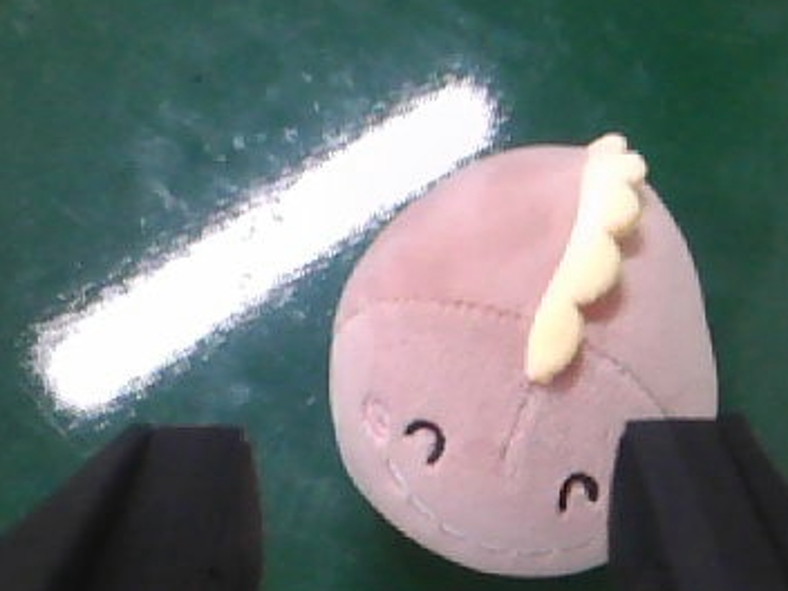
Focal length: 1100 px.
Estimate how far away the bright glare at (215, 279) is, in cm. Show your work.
True span ~ 14.2 cm
Edges: (45, 386), (493, 107)
Span in pixels = sqrt((493 - 45)**2 + (386 - 107)**2) = 528 px
Distance = focal length * true span / span in pixels = 1100 * 14.2 / 528 = 29.6 cm
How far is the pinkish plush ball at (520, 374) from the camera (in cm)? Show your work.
True span ~ 8.4 cm
Edges: (483, 159), (556, 574)
Span in pixels = sqrt((556 - 483)**2 + (574 - 159)**2) = 421 px
Distance = focal length * true span / span in pixels = 1100 * 8.4 / 421 = 21.9 cm
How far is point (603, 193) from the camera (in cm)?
21.8
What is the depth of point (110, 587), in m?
0.088
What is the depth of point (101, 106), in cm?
32.0
